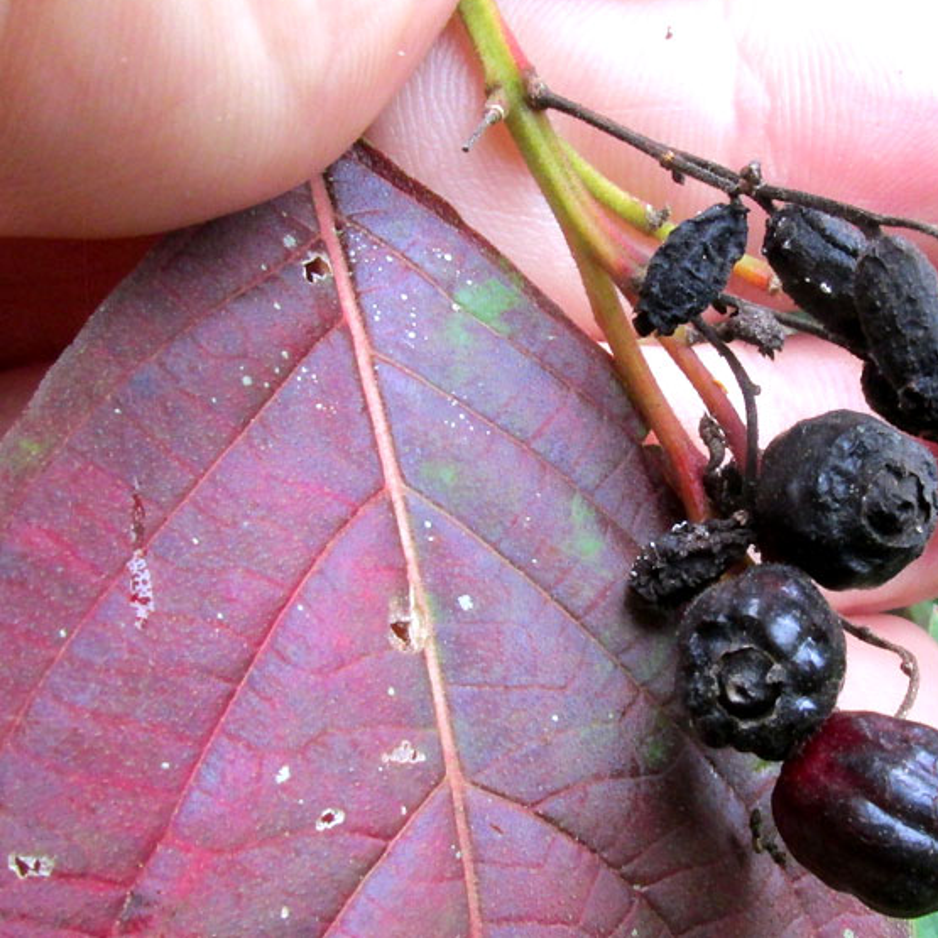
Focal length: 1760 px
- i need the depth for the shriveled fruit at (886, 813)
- 10.1 cm
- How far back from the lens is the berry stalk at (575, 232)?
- 11.2 cm
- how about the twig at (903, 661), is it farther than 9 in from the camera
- No
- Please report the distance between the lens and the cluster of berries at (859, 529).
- 10.1 cm
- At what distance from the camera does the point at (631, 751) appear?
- 10.5 cm
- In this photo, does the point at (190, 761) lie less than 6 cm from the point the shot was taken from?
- No
